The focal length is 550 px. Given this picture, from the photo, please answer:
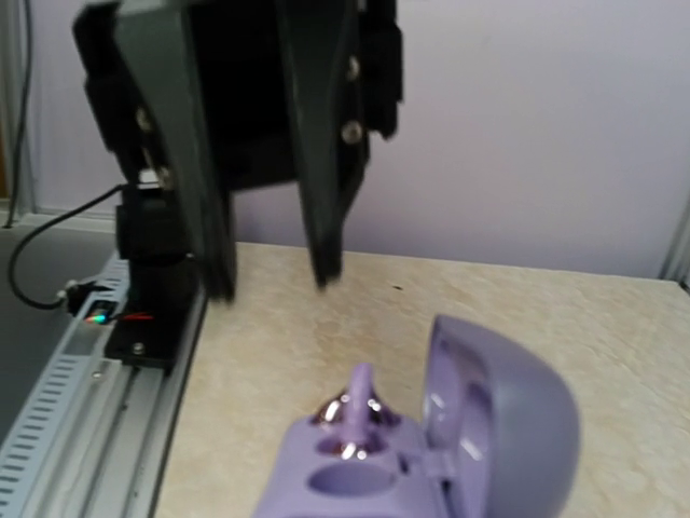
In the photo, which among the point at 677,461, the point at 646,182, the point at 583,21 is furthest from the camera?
the point at 646,182

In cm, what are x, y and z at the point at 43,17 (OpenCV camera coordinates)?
(-38.4, -31.3, 62.8)

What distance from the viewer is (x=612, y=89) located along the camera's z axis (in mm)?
713

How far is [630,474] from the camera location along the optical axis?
44.2 centimetres

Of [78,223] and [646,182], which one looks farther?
[646,182]

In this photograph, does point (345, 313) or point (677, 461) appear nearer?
point (677, 461)

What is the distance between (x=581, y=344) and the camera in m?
0.621

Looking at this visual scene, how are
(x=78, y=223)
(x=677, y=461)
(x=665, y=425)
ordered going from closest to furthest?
(x=677, y=461) → (x=665, y=425) → (x=78, y=223)

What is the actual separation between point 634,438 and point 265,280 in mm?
443

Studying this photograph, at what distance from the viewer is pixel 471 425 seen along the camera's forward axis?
3.07 inches

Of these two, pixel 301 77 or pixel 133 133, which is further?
pixel 133 133

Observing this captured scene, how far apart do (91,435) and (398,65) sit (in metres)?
0.382

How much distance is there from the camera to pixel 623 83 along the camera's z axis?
709mm

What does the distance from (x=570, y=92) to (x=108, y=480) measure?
2.354 ft

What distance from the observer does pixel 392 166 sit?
75.4 centimetres

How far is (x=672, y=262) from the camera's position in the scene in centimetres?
84.1

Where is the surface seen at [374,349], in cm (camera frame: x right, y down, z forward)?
(3.6, 9.3, 56.9)

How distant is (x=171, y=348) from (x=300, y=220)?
0.327 meters

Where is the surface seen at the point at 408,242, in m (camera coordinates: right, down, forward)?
(0.101, -0.025, 0.812)

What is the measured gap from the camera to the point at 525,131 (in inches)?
29.01

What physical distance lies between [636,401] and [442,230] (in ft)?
1.221

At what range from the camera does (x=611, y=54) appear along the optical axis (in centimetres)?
68.9

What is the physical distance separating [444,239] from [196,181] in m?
0.724
